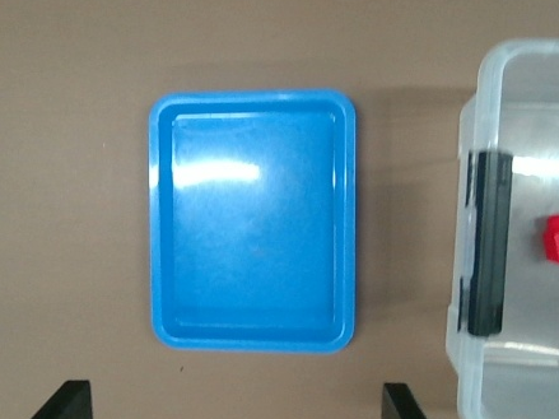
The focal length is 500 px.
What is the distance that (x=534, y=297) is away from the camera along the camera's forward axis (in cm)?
63.2

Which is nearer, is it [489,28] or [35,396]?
[489,28]

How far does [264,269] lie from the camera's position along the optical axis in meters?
0.658

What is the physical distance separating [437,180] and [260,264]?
255 mm

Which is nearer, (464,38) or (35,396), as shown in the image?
(464,38)

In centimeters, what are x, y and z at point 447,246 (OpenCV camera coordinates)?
(21.7, 4.8, 64.2)

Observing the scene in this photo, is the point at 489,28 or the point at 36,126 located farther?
the point at 36,126

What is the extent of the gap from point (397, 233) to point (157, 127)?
0.339 m

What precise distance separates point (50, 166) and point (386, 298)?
490mm

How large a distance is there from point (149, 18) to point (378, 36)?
0.994ft

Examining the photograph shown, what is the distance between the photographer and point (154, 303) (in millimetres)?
641

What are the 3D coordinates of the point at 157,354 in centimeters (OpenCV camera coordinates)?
(-16.8, 20.0, 66.8)

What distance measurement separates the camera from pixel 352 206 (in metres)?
0.625

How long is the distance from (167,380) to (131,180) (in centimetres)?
27.9

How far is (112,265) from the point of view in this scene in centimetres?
67.0

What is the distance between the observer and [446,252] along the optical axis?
643mm

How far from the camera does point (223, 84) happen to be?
655mm

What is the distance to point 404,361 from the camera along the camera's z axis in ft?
2.125

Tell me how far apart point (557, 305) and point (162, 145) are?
54.6 cm

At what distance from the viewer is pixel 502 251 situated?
1.540 feet

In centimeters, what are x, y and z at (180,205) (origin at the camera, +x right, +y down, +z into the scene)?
(-13.4, -0.5, 66.1)
